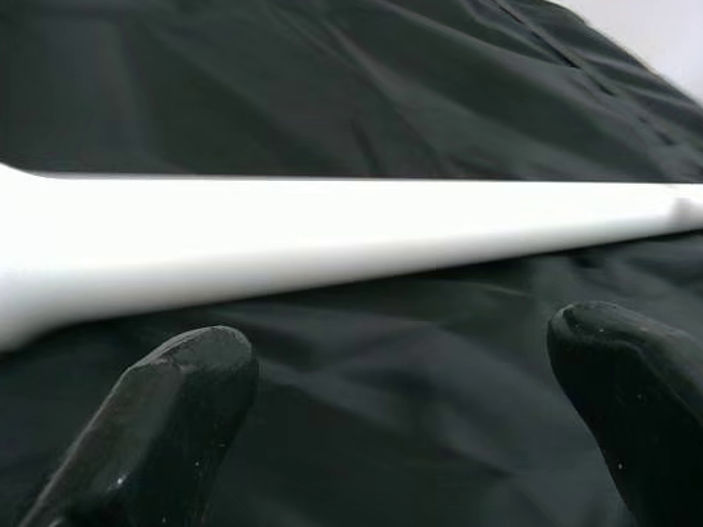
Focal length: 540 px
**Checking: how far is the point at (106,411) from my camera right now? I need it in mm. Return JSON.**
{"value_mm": 70}

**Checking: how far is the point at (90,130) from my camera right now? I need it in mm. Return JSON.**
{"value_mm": 200}

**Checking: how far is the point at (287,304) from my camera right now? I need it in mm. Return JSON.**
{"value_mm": 173}

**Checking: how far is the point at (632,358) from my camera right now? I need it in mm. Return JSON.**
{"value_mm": 76}

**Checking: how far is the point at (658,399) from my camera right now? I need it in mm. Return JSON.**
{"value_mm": 71}

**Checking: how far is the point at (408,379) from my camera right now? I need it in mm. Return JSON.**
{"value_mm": 171}

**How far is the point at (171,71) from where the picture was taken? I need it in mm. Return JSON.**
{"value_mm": 244}

